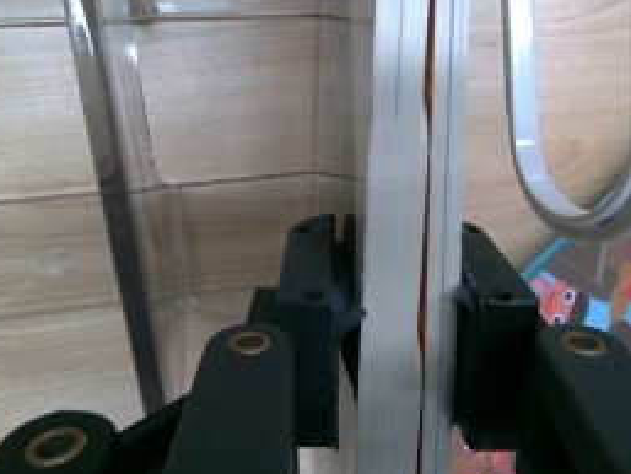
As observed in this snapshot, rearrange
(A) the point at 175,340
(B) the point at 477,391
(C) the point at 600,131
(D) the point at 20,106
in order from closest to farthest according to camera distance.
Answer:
(B) the point at 477,391
(D) the point at 20,106
(A) the point at 175,340
(C) the point at 600,131

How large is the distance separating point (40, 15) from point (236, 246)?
0.326 ft

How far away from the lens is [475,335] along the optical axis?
8.0 cm

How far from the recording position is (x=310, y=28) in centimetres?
19.5

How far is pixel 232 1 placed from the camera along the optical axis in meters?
0.188

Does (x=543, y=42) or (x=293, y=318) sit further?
(x=543, y=42)

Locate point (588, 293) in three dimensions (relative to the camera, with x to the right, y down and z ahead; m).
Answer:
(0.110, 0.023, 0.211)

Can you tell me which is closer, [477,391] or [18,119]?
[477,391]

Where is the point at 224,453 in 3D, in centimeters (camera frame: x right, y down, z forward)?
(-0.9, 2.2, 5.4)

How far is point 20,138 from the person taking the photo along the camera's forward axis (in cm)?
18.0

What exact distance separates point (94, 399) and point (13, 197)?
3.03 inches

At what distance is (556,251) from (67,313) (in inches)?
7.29

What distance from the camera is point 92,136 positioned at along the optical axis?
184mm

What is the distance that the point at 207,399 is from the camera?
2.46 inches

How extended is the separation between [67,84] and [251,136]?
2.48 inches

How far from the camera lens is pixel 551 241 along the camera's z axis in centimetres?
22.6

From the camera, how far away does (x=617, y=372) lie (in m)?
0.067

